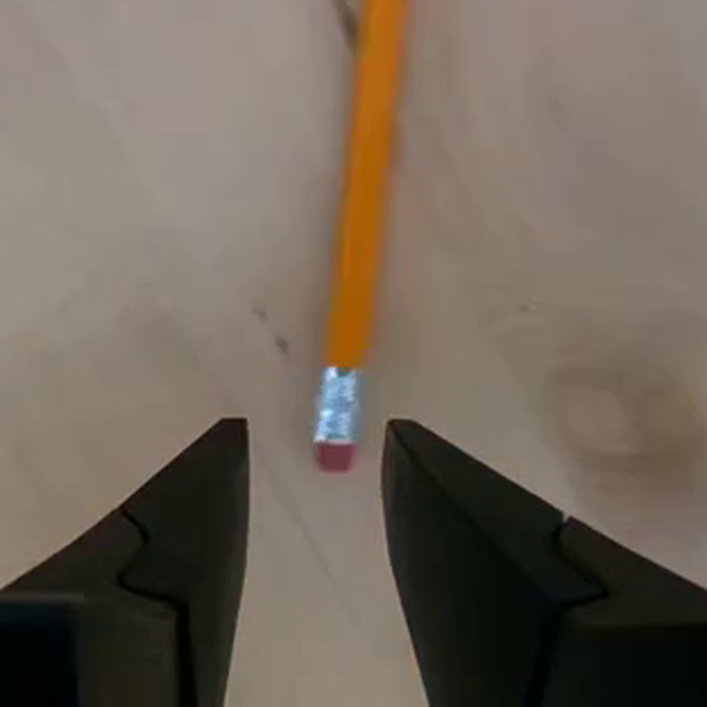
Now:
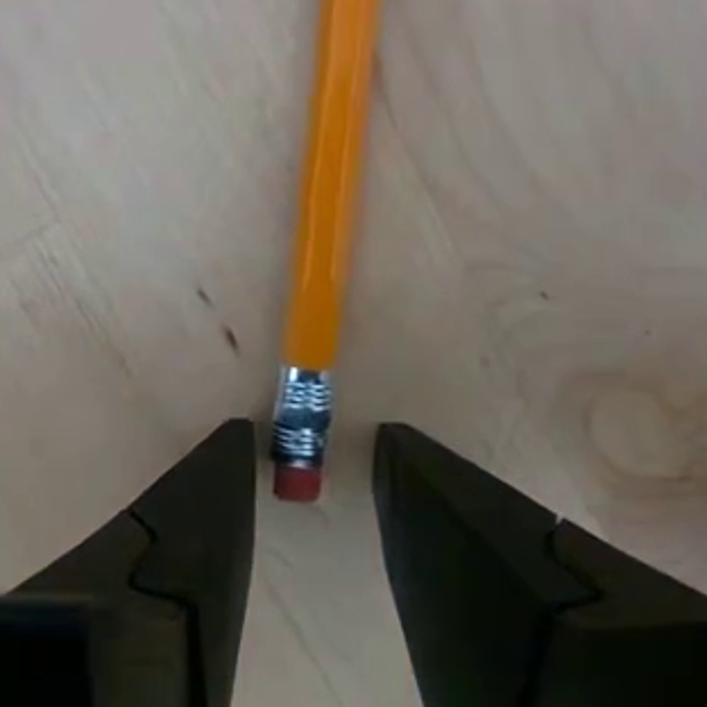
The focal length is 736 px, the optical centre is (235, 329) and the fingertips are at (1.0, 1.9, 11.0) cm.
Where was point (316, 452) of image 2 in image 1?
[349, 432]
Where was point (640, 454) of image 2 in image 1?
[605, 436]
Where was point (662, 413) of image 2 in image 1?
[624, 403]
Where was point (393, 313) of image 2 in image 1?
[410, 324]
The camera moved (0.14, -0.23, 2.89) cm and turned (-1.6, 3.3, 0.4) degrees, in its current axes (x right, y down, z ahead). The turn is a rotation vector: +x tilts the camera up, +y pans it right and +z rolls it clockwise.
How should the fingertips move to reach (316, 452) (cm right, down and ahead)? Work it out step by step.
Match in image 1: (349, 432)
Lens distortion: small
With the camera's turn undone = (349, 432) rotated by (1.6, -3.3, -0.4) degrees = (306, 410)
Shift in y = 410 − 452 = -42 px
Pixels from centre = 410 − 329 = 81 px
Depth = (focal length × move down − pixels from centre × move ahead) / shift = (736 × (-0.23) − 81 × 2.89) / (-42) = (-169.28 − 234.09) / (-42) = -403.37 / (-42) = 9.6 cm
Right of the camera = (x − centre x) × depth / focal length = (316 − 235) × 9.6 / 736 = 1.1 cm
Down from the camera = (y − centre y) × depth / focal length = (452 − 329) × 9.6 / 736 = 1.6 cm
Offset = (right, down, depth) − fingertips = (1.1, 1.6, 9.6) − (1.0, 1.9, 11.0) = (0.1, -0.3, -1.4) cm
Between the fingers? yes
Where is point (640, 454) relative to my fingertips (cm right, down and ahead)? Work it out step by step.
Match in image 1: (605, 436)
Lens distortion: small
With the camera's turn undone = (605, 436) rotated by (1.6, -3.3, -0.4) degrees = (553, 410)
Shift in x = 553 − 640 = -87 px
Pixels from centre = 553 − 235 = 318 px
Depth = (focal length × move right − pixels from centre × move ahead) / shift = (736 × 0.14 − 318 × 2.89) / (-87) = (103.04 − 919.02) / (-87) = -815.98 / (-87) = 9.4 cm
Right of the camera = (x − centre x) × depth / focal length = (640 − 235) × 9.4 / 736 = 5.2 cm
Down from the camera = (y − centre y) × depth / focal length = (454 − 329) × 9.4 / 736 = 1.6 cm
Offset = (right, down, depth) − fingertips = (5.2, 1.6, 9.4) − (1.0, 1.9, 11.0) = (4.2, -0.3, -1.6) cm
Between the fingers? maybe
